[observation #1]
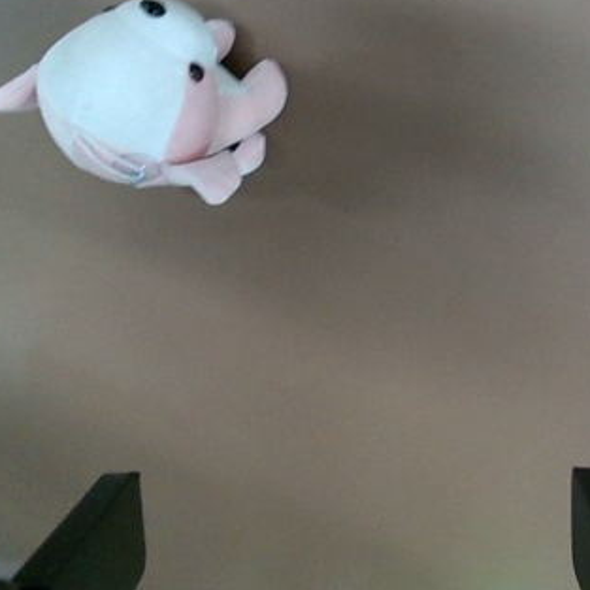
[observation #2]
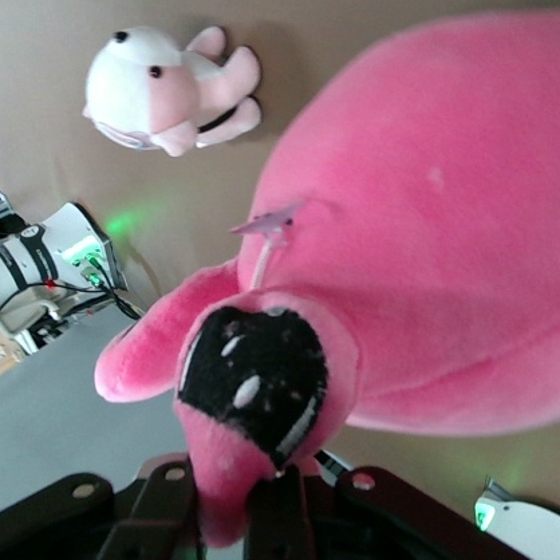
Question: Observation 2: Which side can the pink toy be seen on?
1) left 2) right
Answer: 1)

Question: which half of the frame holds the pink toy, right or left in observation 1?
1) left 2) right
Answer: 1)

